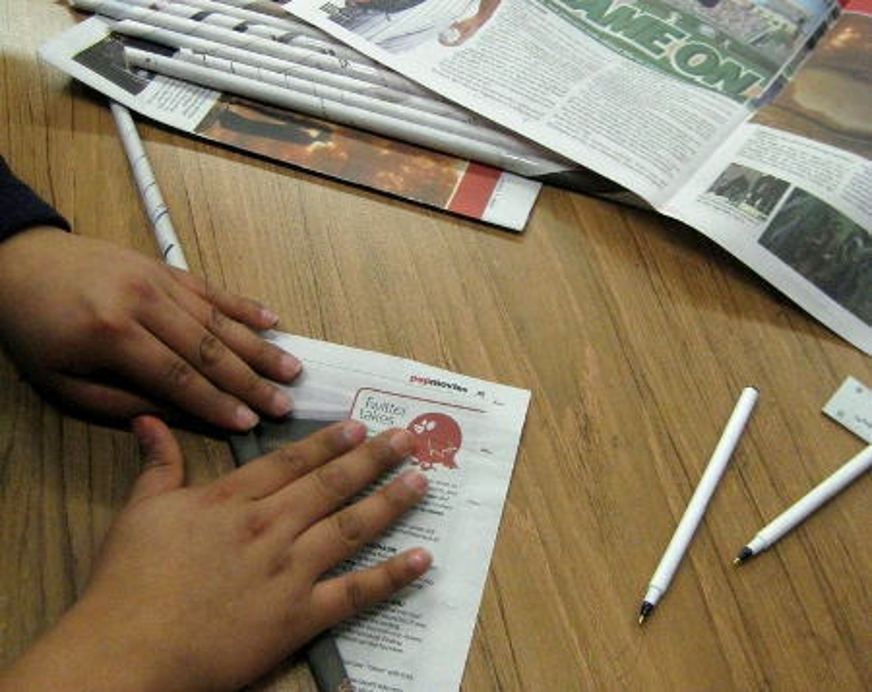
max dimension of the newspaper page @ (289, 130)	33.0 cm
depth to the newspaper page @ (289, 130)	69.7 cm
